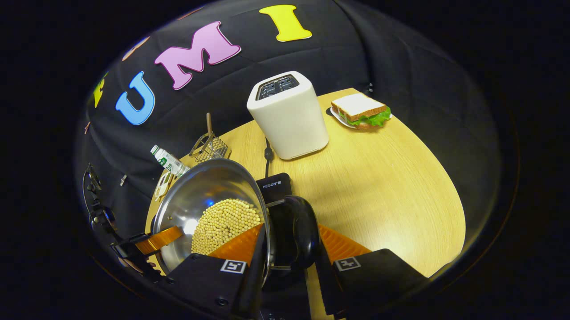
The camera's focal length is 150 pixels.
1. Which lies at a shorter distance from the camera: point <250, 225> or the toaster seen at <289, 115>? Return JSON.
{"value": "point <250, 225>"}
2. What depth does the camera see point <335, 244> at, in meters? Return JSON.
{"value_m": 0.090}
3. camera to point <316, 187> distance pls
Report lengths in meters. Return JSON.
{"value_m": 0.253}
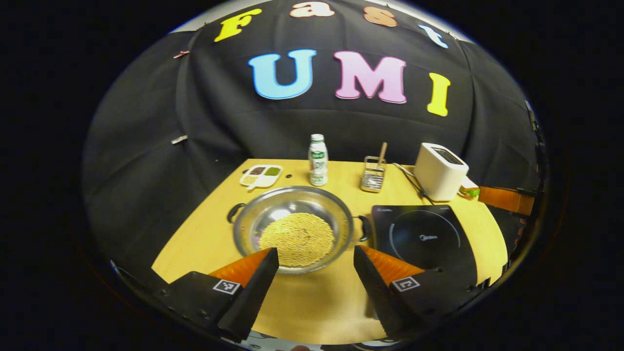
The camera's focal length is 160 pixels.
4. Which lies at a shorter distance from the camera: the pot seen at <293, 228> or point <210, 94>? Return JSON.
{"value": "pot seen at <293, 228>"}
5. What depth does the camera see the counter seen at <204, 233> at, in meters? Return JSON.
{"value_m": 0.367}
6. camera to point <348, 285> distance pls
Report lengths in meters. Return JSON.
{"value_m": 0.244}
